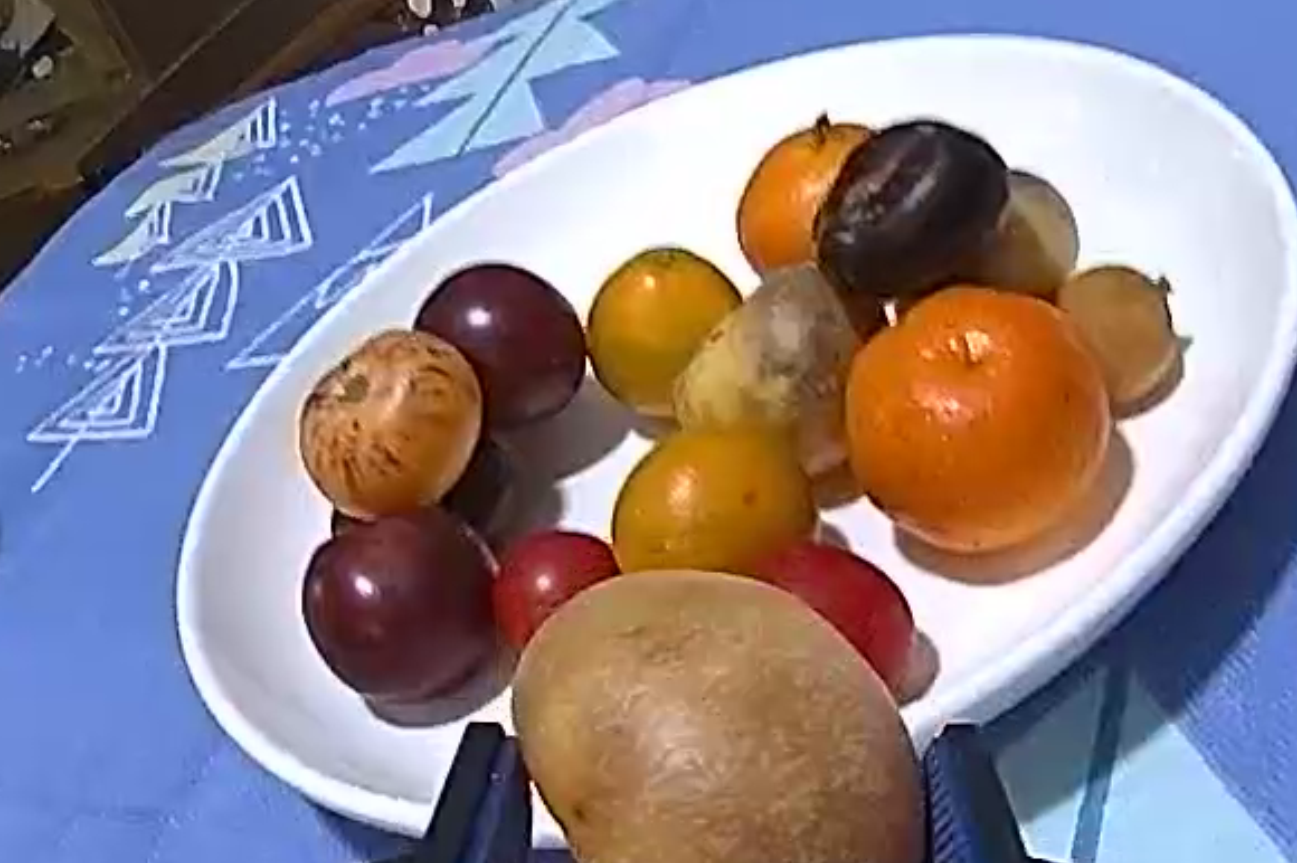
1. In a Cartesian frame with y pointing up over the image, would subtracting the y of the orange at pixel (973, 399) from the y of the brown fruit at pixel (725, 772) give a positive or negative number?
negative
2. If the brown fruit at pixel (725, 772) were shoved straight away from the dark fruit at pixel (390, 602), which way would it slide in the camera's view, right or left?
right
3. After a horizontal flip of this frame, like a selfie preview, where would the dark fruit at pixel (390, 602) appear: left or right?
right
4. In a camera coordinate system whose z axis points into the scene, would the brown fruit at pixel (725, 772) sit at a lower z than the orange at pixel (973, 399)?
yes
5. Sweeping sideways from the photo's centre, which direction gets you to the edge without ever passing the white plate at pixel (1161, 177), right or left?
left
